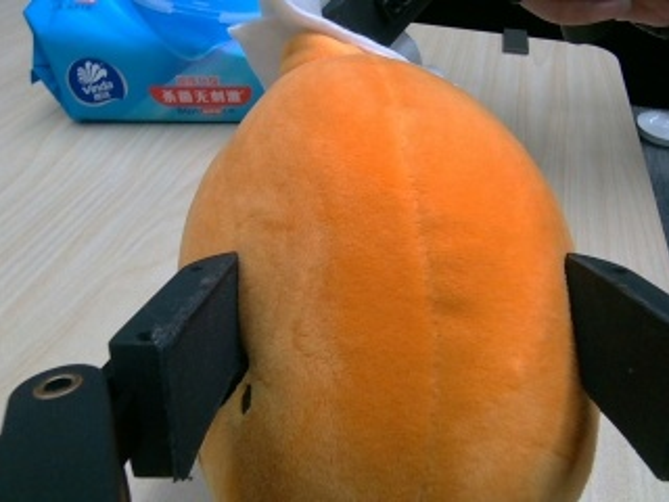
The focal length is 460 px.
Q: the spot at column 429, row 283 or the spot at column 53, row 72 nearer to camera
a. the spot at column 429, row 283
b. the spot at column 53, row 72
A: a
Q: Measure how much further back the spot at column 544, row 113 is relative to the toy at column 387, row 260.
a. 0.230 m
b. 0.372 m
A: a
Q: I'd like to know which is nearer the camera: the spot at column 345, row 450 or the spot at column 281, row 90.
a. the spot at column 345, row 450
b. the spot at column 281, row 90
A: a
